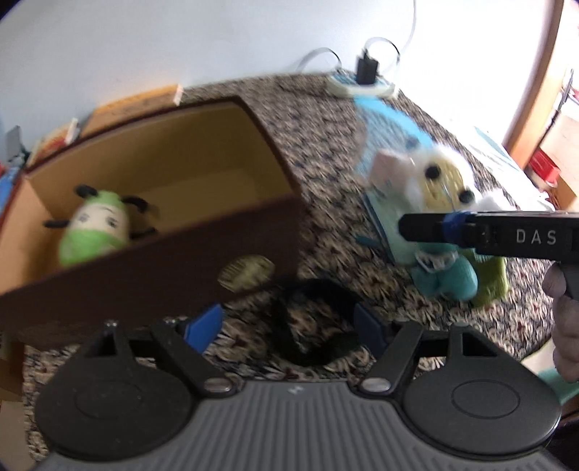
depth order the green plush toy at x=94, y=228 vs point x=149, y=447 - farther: The green plush toy at x=94, y=228
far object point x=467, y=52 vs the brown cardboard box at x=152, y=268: Point x=467, y=52
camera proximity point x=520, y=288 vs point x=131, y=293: Point x=131, y=293
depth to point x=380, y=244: 29.2 centimetres
